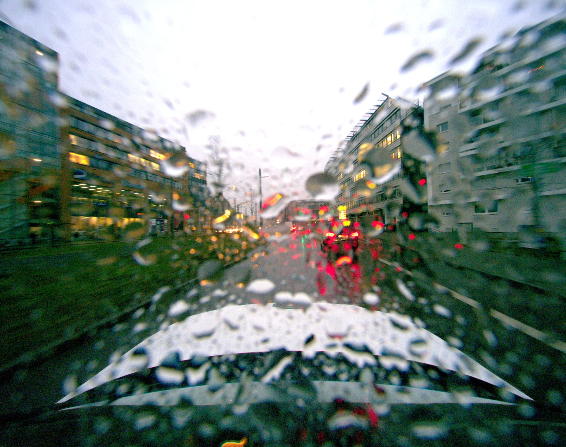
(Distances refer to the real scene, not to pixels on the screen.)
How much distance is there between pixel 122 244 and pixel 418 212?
46.2 metres

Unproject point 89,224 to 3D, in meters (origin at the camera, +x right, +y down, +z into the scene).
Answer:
(-37.02, 0.42, 39.63)

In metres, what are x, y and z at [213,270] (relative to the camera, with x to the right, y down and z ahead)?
(-2.36, 1.51, 6.77)

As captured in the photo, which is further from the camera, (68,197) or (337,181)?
(337,181)

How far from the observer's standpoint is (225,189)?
1052 centimetres

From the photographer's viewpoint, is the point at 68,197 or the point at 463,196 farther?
the point at 68,197

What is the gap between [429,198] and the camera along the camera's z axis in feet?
99.4

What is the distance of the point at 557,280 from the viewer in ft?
16.6

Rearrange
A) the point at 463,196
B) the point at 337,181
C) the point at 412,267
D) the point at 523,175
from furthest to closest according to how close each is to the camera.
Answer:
the point at 337,181
the point at 463,196
the point at 523,175
the point at 412,267

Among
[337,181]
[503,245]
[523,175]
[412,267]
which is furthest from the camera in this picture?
[337,181]

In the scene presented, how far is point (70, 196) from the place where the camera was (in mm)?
36879

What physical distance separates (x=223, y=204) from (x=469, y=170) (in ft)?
104

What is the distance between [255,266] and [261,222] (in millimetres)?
22578

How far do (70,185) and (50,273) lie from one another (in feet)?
139

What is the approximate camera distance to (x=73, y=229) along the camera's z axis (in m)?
37.4

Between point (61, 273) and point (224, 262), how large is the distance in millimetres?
5601

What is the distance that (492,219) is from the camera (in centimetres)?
2533

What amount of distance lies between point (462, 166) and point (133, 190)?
61.2 metres

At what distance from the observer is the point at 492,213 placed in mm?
25314

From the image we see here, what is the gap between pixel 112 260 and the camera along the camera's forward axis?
10.6 metres

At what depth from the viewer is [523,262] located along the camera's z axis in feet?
23.3

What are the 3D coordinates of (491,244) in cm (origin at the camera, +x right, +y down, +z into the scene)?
(1196, 127, 1239)

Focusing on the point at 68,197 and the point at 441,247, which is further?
the point at 68,197
